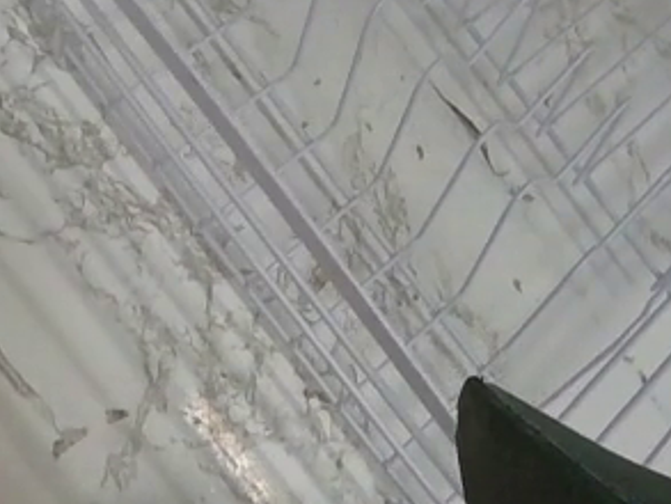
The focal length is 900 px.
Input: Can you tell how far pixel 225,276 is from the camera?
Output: Maybe 14.8 inches.
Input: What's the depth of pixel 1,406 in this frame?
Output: About 12.6 inches from the camera.
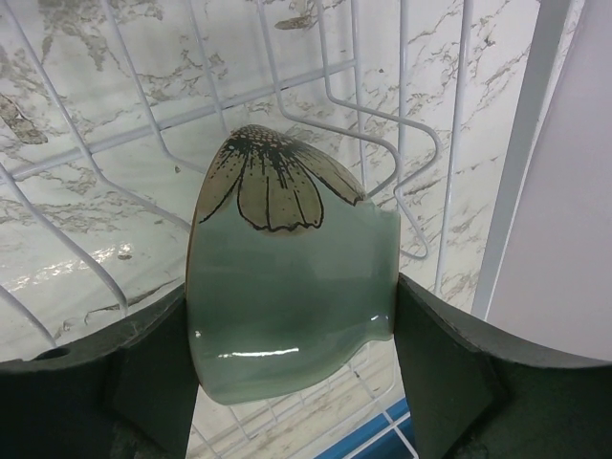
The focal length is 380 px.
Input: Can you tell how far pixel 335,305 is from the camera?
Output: Maybe 4.7 inches.
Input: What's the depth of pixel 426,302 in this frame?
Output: About 4.3 inches from the camera.
